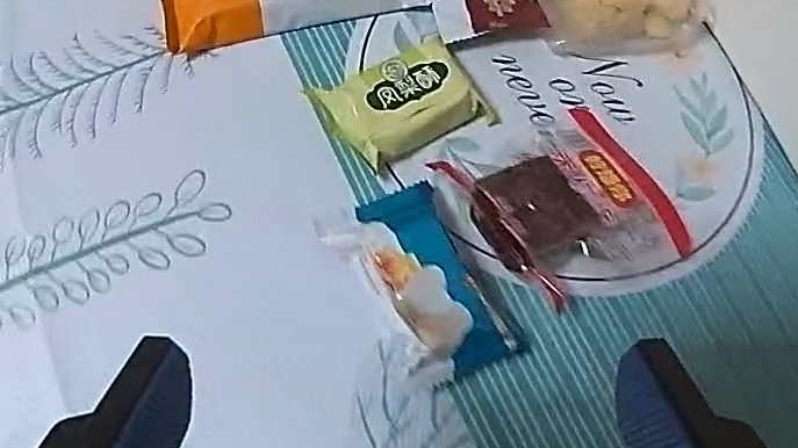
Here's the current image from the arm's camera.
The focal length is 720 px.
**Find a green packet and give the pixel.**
(405, 100)

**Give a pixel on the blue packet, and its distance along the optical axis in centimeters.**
(440, 295), 25.1 cm

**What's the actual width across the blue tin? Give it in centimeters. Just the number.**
Blue tin not visible

